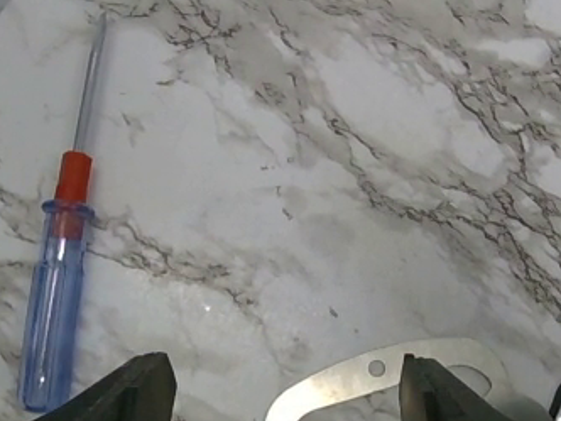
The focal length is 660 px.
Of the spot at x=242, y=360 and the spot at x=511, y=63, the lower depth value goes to the spot at x=242, y=360.
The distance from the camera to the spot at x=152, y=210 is 33.1 cm.
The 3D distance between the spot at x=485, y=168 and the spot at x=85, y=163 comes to 20.1 cm.
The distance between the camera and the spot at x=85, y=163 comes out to 32.1 cm.
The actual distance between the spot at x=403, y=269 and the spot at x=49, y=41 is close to 21.3 cm.
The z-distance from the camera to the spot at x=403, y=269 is 33.0 cm.
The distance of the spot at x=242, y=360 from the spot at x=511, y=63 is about 21.5 cm.
